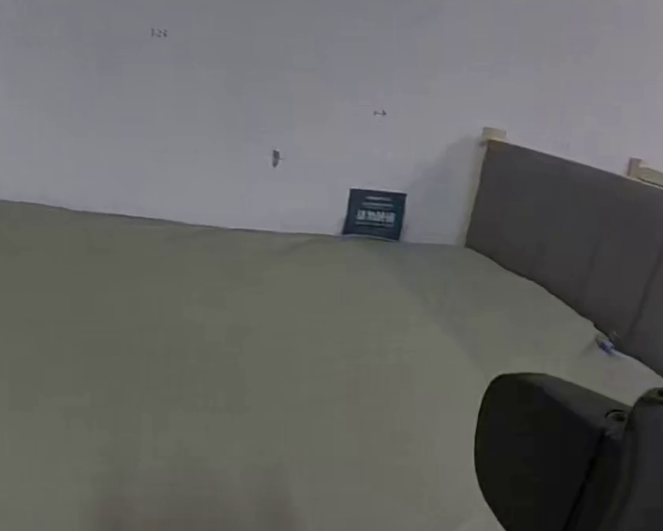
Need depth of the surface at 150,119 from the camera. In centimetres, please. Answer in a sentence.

The surface at 150,119 sits 99.0 centimetres from the camera.

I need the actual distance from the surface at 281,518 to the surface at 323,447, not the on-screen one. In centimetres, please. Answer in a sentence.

A straight line from the surface at 281,518 to the surface at 323,447 would be 11.0 centimetres long.

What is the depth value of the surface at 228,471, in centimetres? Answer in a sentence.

Looking through the camera, the surface at 228,471 is about 41.9 centimetres away.

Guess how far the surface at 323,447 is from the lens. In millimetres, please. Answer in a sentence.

The z-distance from the camera to the surface at 323,447 is 482 millimetres.

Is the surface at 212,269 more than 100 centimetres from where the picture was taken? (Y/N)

N

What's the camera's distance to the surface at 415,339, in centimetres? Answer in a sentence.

From where the picture was taken, the surface at 415,339 is about 73.3 centimetres away.

